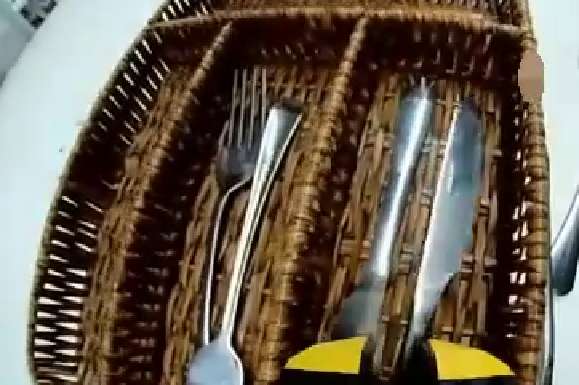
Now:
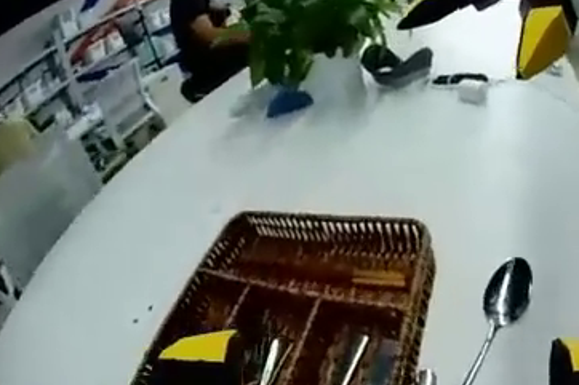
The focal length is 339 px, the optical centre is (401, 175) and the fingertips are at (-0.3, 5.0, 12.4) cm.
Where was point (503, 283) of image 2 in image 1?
out of view
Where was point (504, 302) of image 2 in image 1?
out of view
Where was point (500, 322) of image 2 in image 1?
out of view
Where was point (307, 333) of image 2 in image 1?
[346, 67]
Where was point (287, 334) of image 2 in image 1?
[294, 98]
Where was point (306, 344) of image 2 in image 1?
[343, 90]
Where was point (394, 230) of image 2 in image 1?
out of view
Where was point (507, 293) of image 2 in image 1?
out of view
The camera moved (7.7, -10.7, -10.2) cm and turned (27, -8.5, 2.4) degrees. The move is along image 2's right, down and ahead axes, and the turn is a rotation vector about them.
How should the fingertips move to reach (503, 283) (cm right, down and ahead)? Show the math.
Same point in image 1: out of view, so can't triangulate
Estimated depth ≈ 28.8 cm
Right of the camera ≈ 9.3 cm
Down from the camera ≈ 9.9 cm
Offset = (right, down, depth) − fingertips = (9.3, 9.9, 28.8) − (-0.3, 5.0, 12.4) = (9.6, 4.9, 16.4) cm
Between the fingers? no
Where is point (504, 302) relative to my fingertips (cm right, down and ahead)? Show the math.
Same point in image 1: out of view, so can't triangulate
Estimated depth ≈ 27.8 cm
Right of the camera ≈ 9.3 cm
Down from the camera ≈ 11.4 cm
Offset = (right, down, depth) − fingertips = (9.3, 11.4, 27.8) − (-0.3, 5.0, 12.4) = (9.6, 6.4, 15.4) cm
Between the fingers? no
